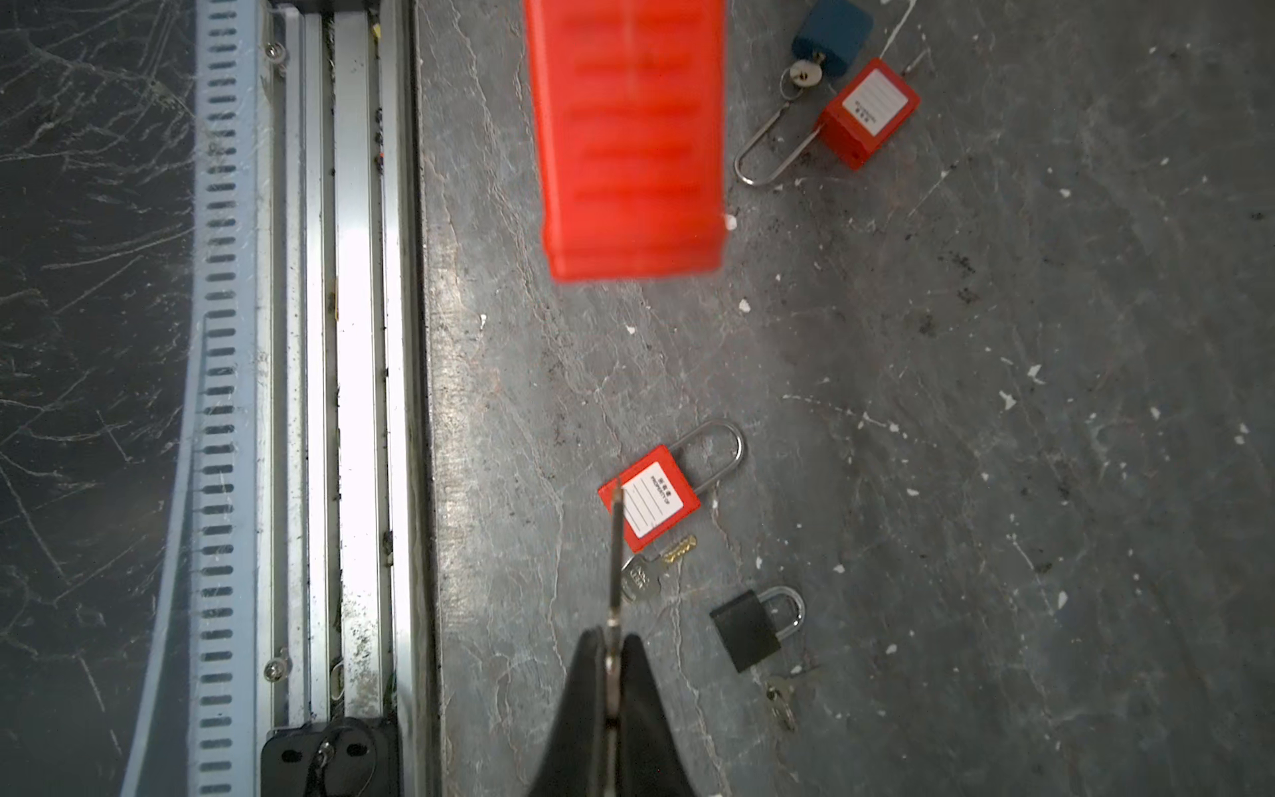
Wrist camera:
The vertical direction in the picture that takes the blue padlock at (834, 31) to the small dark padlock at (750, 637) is down.
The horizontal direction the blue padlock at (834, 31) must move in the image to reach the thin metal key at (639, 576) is left.
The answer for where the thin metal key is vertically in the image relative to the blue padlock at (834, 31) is down.
